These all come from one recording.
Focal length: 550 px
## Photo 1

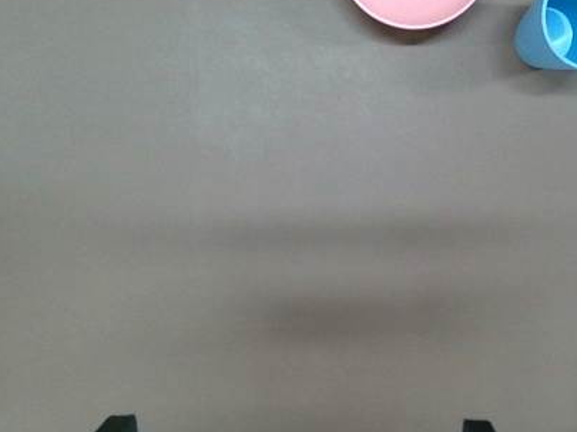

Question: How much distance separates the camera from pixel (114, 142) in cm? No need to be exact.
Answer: Approximately 55cm.

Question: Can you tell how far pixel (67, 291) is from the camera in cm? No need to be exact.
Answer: Estimated at 57cm.

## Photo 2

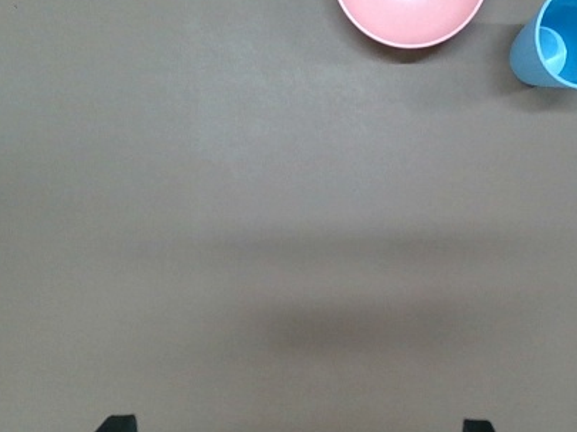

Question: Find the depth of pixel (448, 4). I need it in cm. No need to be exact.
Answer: It's about 49cm away.

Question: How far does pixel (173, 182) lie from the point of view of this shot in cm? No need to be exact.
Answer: 55cm, roughly.

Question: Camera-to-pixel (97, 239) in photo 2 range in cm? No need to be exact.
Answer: 56cm from the camera.

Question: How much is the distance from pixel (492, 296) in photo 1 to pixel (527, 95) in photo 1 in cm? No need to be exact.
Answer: About 20cm.

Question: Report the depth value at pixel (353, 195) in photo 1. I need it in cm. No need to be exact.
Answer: The camera is 54cm from pixel (353, 195) in photo 1.

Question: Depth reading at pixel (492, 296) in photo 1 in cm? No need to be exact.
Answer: Close to 54cm.

